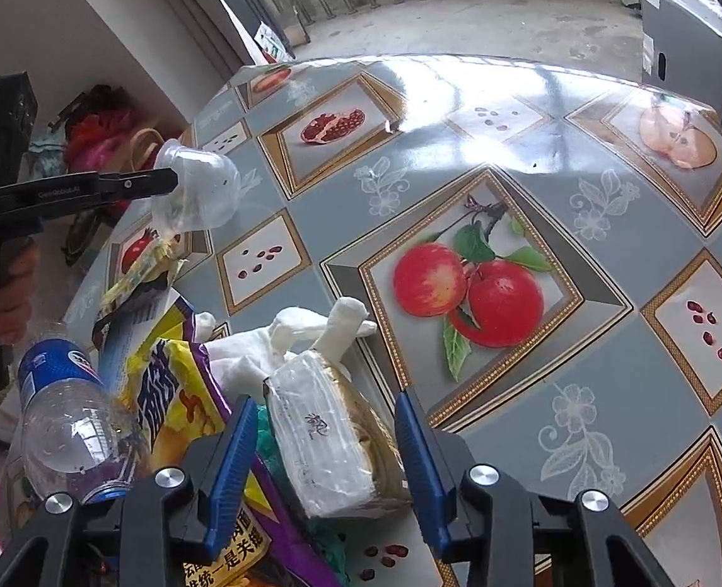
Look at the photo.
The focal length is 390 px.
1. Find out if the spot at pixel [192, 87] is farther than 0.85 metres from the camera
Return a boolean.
true
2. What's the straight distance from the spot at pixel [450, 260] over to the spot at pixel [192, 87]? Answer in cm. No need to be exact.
The distance is about 126 centimetres.
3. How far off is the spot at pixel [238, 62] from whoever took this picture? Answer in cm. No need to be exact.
The camera is 113 centimetres from the spot at pixel [238, 62].
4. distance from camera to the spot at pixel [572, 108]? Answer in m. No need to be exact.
0.24 metres, roughly.
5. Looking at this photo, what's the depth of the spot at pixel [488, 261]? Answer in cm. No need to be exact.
21 centimetres.
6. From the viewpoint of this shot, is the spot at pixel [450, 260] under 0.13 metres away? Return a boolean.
false
